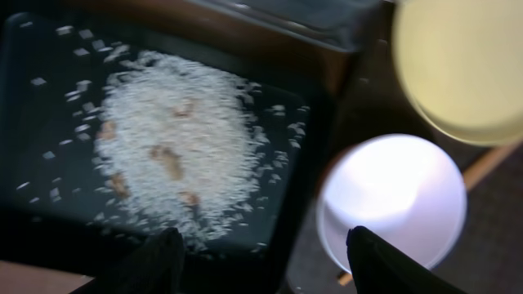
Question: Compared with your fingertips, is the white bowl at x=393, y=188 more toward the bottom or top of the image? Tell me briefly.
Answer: The white bowl at x=393, y=188 is closer to the top edge than the fingertips.

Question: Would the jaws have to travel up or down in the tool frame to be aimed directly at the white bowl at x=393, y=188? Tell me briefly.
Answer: Go down.

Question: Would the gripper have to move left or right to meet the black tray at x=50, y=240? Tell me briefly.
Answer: From what I can see, left.

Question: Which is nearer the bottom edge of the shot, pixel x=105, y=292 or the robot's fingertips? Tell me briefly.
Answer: Pixel x=105, y=292 is closer to the bottom edge than the robot's fingertips.

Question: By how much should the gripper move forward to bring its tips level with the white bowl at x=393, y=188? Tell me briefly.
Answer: 136mm in the pointing direction.

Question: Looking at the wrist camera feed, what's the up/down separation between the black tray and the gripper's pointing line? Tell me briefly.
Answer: Around 96mm down, I think.

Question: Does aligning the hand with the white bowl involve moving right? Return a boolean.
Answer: True

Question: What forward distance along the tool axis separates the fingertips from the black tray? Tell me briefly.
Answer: 93mm more.

